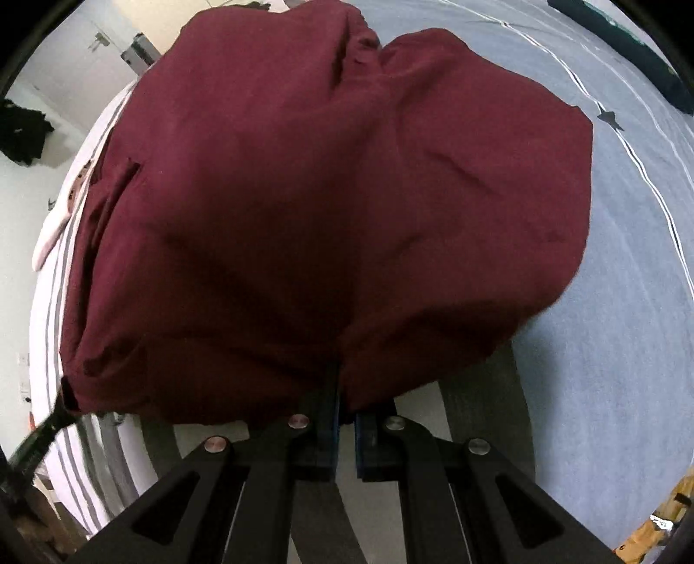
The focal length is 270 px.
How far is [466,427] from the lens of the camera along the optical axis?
0.119 metres

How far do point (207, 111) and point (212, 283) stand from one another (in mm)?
140

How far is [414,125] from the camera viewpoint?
12.3cm

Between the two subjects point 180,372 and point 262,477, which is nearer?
point 262,477

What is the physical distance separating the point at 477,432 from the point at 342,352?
0.084 metres

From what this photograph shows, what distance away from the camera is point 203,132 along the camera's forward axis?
0.442 ft

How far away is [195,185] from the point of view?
4.85 inches

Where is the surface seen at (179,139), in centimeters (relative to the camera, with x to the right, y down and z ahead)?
(-12.2, -11.7, 13.9)

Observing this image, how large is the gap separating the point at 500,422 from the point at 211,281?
166mm

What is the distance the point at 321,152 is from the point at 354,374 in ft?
0.340

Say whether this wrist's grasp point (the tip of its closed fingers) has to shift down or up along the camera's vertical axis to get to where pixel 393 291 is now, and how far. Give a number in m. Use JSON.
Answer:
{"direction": "up", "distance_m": 0.041}

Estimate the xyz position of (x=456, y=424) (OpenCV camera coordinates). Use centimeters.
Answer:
(5.5, 6.2, 11.9)

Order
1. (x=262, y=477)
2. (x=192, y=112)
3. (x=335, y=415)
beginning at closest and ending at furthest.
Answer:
1. (x=262, y=477)
2. (x=335, y=415)
3. (x=192, y=112)

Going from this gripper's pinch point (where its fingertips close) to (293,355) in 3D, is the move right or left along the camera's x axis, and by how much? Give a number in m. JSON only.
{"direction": "left", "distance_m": 0.025}

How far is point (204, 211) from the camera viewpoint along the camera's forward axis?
121 millimetres

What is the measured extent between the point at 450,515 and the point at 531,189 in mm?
141

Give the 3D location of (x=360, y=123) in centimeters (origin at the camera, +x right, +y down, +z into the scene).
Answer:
(0.6, -9.5, 12.1)

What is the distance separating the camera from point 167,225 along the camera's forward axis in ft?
0.410

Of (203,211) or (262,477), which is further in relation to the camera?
(203,211)

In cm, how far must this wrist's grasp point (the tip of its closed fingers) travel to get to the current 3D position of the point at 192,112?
22.3

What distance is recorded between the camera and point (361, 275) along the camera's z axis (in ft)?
0.379

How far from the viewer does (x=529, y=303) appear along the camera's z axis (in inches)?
3.53

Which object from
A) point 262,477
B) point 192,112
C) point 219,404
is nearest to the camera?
point 262,477

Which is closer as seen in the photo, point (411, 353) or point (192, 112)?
point (411, 353)

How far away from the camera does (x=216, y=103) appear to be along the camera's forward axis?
142 mm

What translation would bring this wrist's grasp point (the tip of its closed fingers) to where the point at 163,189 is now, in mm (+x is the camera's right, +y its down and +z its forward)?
(-119, -108, 1)

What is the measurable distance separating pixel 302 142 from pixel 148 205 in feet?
0.361
